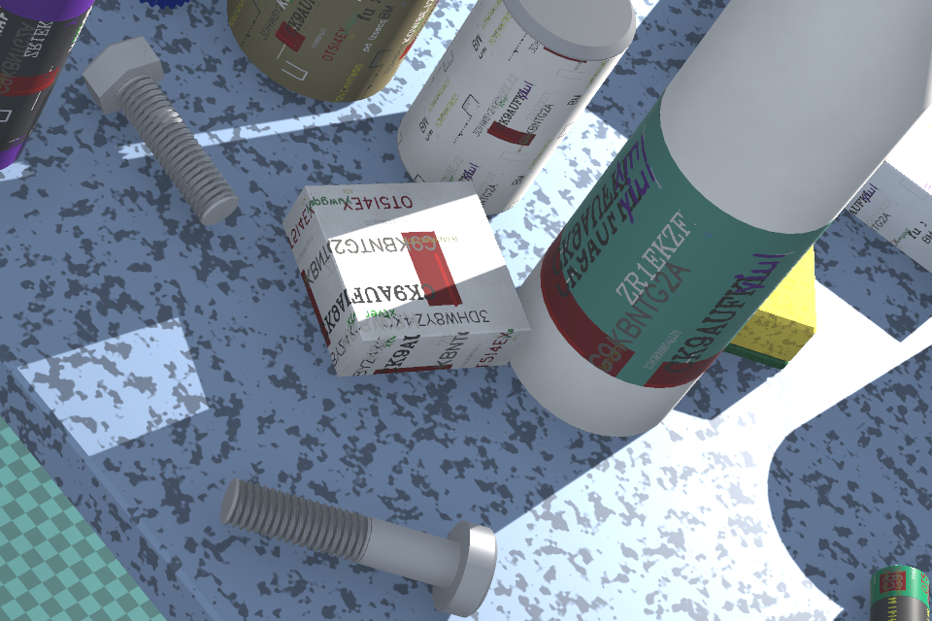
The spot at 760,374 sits 1.30 metres from the camera.
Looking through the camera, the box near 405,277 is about 1.20 metres away.
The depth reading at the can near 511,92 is 1.21 metres.
